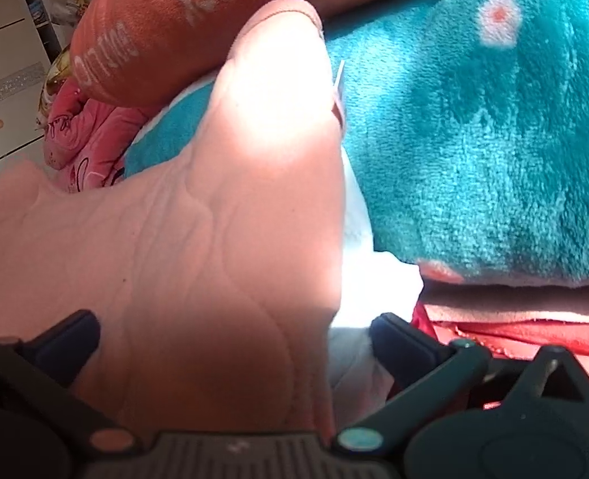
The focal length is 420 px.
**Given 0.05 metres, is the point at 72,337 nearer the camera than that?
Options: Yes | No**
No

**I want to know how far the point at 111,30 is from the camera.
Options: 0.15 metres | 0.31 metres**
0.31 metres

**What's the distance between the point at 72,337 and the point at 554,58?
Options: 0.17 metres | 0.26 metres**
0.17 metres

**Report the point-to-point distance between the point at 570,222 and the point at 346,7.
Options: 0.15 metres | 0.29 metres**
0.15 metres

